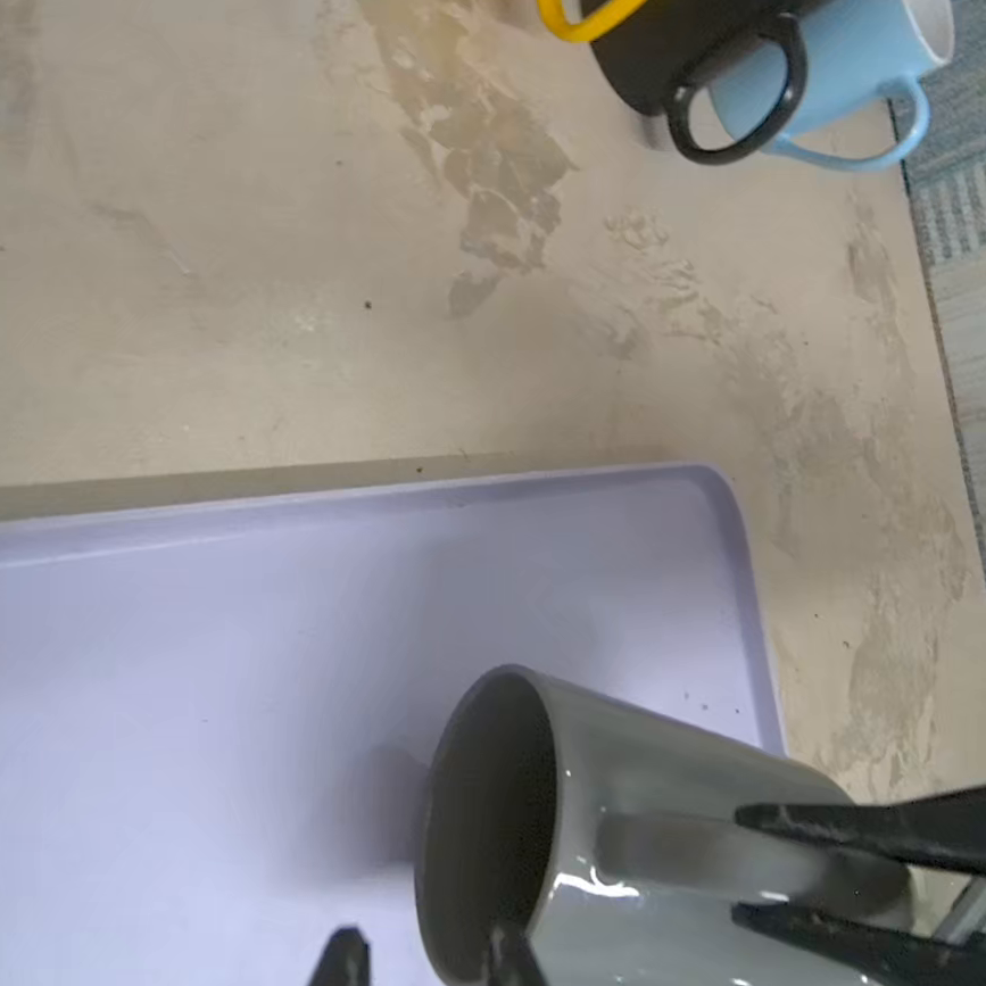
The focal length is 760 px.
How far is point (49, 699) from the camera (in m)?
0.189
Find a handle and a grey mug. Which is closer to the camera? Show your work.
Handle: pixel (574, 31), depth: about 31.6 cm
Grey mug: pixel (582, 841), depth: about 18.3 cm
Compare the depths: 18.3 < 31.6
Answer: grey mug
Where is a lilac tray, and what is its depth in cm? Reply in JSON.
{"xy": [74, 742], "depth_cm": 19.1}
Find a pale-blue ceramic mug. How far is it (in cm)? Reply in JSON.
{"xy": [885, 31], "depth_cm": 37.7}
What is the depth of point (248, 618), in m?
0.224
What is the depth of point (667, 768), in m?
0.202
